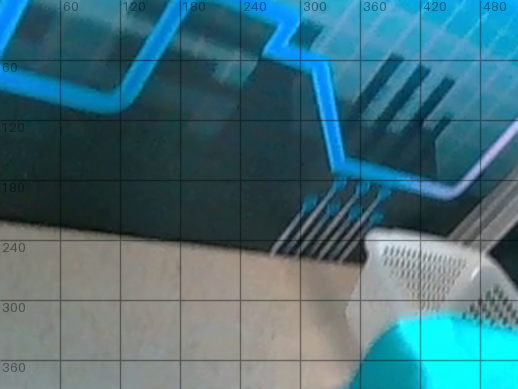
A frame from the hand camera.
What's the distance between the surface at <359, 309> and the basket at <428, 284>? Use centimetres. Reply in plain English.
The real-world distance between the surface at <359, 309> and the basket at <428, 284> is approximately 14.3 centimeters.
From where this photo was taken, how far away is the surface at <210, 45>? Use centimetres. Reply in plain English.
The surface at <210, 45> appears at a camera distance of 66.2 centimeters.
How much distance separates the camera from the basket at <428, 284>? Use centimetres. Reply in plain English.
The picture puts the basket at <428, 284> at a depth of 96.1 centimeters.
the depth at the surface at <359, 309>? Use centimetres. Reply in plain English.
The camera sees the surface at <359, 309> at a depth of 86.5 centimeters.
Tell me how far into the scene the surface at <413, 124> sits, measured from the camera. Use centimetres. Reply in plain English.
The depth at the surface at <413, 124> is 82.6 centimeters.
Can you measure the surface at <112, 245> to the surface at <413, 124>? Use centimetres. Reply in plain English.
The surface at <112, 245> and the surface at <413, 124> sit about 34.2 centimeters from each other.
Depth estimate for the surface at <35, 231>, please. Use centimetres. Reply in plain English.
Judging by eye, the surface at <35, 231> is 73.7 centimeters from the camera.
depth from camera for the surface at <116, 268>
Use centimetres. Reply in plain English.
The distance between the camera and the surface at <116, 268> comes out to 75.8 centimeters.
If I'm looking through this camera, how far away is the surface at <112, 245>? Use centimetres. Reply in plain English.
The depth at the surface at <112, 245> is 78.0 centimeters.
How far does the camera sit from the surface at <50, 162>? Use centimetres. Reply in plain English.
The surface at <50, 162> has a depth from the camera of 69.8 centimeters.
